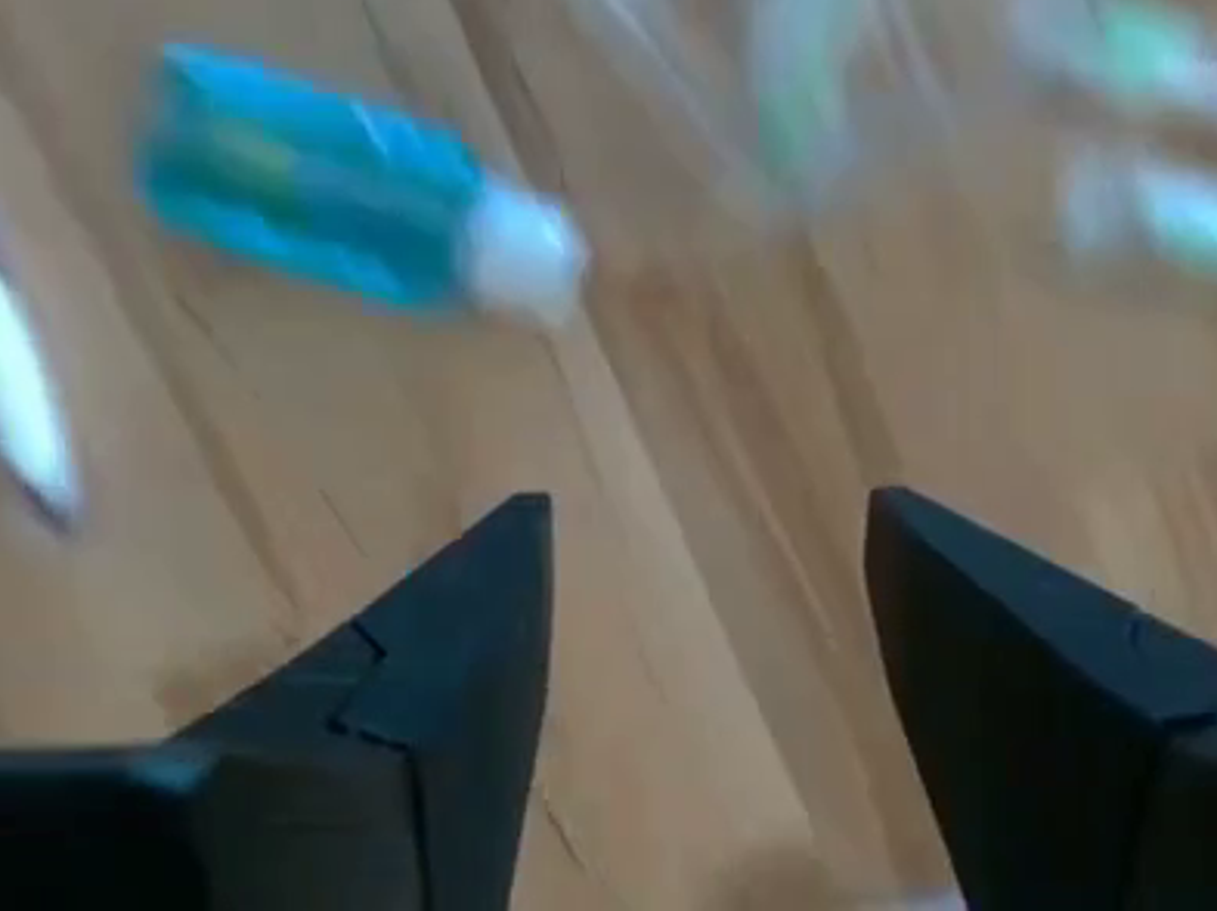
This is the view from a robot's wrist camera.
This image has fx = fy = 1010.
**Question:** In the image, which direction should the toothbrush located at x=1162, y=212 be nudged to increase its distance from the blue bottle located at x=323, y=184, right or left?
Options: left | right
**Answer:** right

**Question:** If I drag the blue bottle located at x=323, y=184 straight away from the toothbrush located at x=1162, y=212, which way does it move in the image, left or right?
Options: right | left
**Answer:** left

